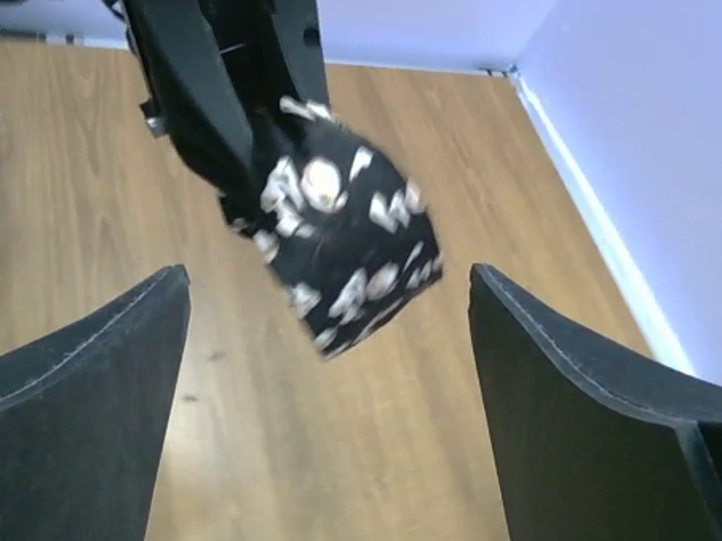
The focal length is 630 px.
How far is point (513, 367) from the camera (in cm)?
10.8
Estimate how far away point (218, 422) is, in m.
0.524
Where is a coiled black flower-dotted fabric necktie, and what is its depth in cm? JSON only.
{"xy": [339, 225], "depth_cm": 24.2}
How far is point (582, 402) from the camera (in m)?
0.075
